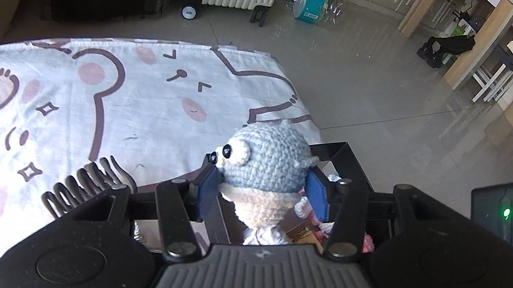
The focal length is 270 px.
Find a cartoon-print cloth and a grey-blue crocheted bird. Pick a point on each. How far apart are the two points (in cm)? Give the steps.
Cartoon-print cloth: at (56, 105), depth ≈ 30.4 cm
Grey-blue crocheted bird: at (266, 161), depth ≈ 13.1 cm
Difference in the image plane ≈ 29.0 cm
Depth difference = 30.4 − 13.1 = 17.3 cm
Total distance = √(difference in the image plane² + depth difference²) = √(29.0² + 17.3²) = 33.8 cm
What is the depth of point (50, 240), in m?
0.051
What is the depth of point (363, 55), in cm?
118.2
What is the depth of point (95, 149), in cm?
29.0
